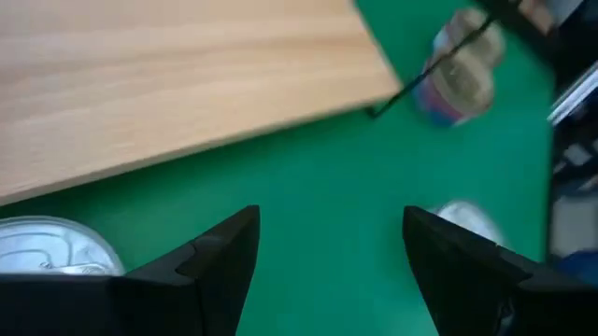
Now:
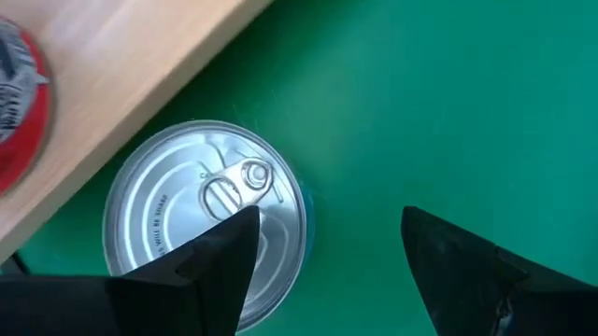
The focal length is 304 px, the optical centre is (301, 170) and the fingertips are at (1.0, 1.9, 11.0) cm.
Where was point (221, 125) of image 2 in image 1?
[79, 227]
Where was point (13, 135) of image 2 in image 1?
out of view
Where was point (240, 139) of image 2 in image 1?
[93, 243]
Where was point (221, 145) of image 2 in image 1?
[75, 244]
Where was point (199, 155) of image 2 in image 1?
[50, 247]
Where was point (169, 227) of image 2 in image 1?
out of view
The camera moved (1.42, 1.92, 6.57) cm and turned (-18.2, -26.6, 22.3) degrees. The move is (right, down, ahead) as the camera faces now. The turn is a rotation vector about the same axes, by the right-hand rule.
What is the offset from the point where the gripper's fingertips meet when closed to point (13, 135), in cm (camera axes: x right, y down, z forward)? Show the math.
In image 1: out of view, so can't triangulate
Depth ≈ 10.5 cm
Right of the camera ≈ -10.1 cm
Down from the camera ≈ -1.2 cm
From the fingertips = (right, down, depth) − fingertips = (-10.1, -1.2, 10.5) − (1.0, 1.9, 11.0) = (-11.1, -3.1, -0.5) cm
Would closing now pinch that exact spot? no
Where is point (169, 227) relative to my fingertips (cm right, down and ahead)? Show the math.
In image 1: out of view, so can't triangulate
Depth ≈ 12.5 cm
Right of the camera = (x − centre x) × depth ÷ focal length = (169 − 301) × 12.5 ÷ 304 = -5.4 cm
Down from the camera = (y − centre y) × depth ÷ focal length = (227 − 170) × 12.5 ÷ 304 = 2.3 cm
From the fingertips = (right, down, depth) − fingertips = (-5.4, 2.3, 12.5) − (1.0, 1.9, 11.0) = (-6.4, 0.4, 1.5) cm
Would closing now pinch that exact spot? no
